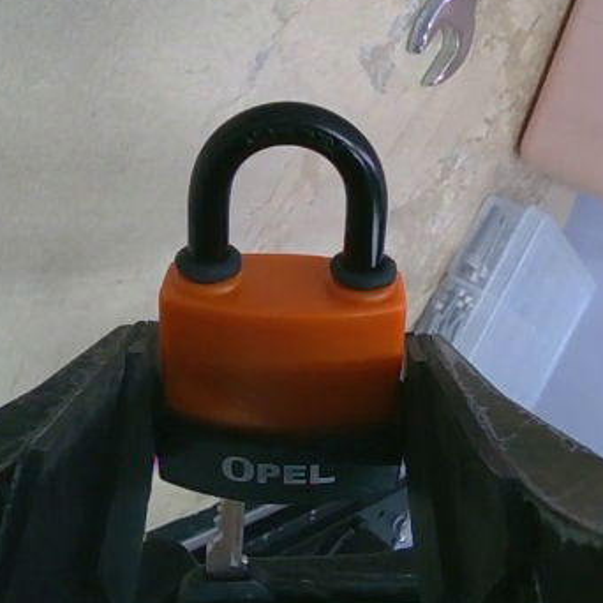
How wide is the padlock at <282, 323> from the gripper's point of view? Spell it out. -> four centimetres
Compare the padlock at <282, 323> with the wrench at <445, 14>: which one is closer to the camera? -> the padlock
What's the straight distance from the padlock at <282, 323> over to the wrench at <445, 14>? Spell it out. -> thirty centimetres
